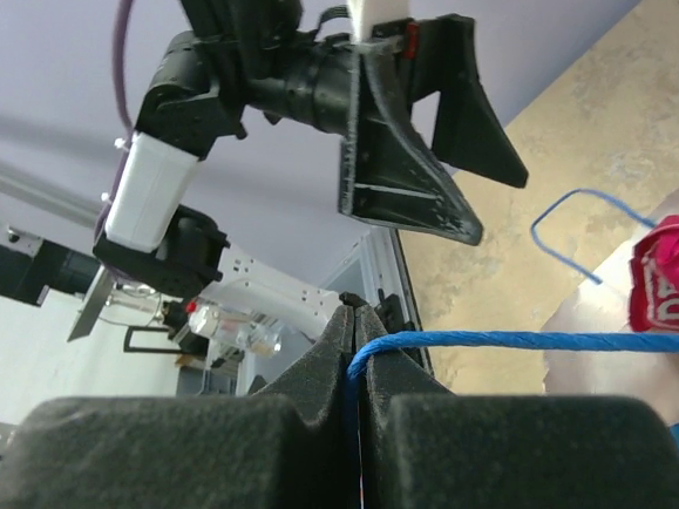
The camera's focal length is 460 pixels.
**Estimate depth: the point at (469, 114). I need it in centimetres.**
Estimated at 32.3 cm.

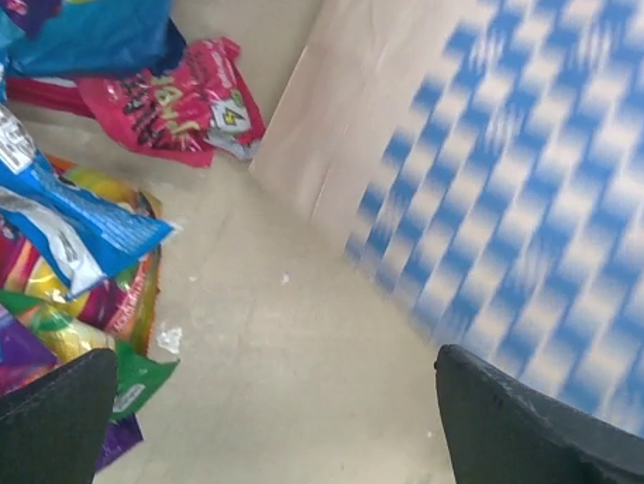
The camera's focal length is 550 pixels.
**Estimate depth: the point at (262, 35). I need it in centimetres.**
Estimated at 32.6 cm.

